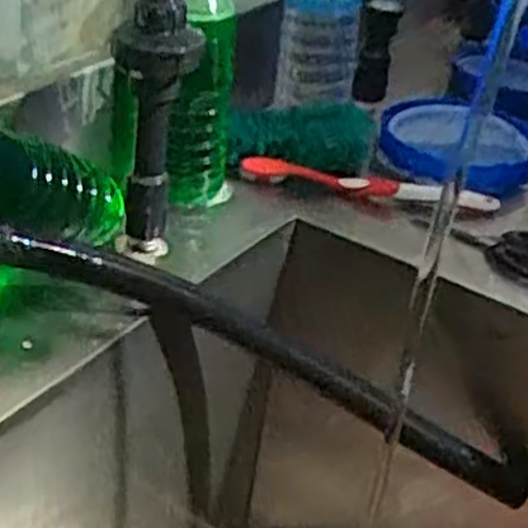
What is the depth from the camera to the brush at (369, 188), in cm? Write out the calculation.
Edges: (240, 165), (499, 206)
True size across the line of sight ≈ 19.2 cm
Size in the image = √((499 − 240)² + (206 − 165)²) = 262 px
Focal length ≈ 870 px
Depth = focal length × true size ÷ size in the image = 870 × 19.2 ÷ 262 = 63.8 cm
